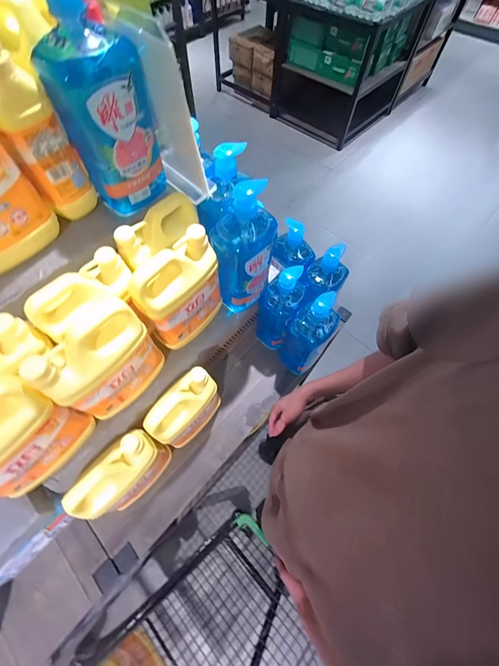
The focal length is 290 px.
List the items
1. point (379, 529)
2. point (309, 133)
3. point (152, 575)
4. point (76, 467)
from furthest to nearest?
point (309, 133) > point (152, 575) > point (76, 467) > point (379, 529)

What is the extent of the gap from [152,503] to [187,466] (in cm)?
9.6

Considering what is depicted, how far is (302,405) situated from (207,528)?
1012mm

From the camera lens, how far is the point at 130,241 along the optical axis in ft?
1.34

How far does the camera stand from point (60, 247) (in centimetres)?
45.0

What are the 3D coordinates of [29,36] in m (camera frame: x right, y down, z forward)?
(-0.258, -0.347, 0.292)

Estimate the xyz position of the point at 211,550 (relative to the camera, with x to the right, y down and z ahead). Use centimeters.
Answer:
(-11.7, 64.6, 92.0)

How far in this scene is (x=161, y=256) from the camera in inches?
15.61

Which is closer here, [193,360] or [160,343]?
[160,343]

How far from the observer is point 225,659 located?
84.2 centimetres

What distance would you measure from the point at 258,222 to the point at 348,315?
18.35 inches

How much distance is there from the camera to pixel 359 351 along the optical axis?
1.70m

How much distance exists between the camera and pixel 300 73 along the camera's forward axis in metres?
2.05

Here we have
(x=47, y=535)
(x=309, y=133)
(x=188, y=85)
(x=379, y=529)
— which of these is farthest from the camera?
(x=309, y=133)

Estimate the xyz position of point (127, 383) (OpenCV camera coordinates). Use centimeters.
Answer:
(-19.2, 7.6, 44.7)

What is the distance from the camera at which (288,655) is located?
836mm

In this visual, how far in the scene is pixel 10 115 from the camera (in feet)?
0.93

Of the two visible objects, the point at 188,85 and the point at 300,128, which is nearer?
the point at 188,85

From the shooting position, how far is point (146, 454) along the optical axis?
19.81 inches

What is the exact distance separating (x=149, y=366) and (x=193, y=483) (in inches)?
12.93

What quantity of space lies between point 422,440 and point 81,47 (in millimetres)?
537

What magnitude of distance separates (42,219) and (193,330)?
289 mm
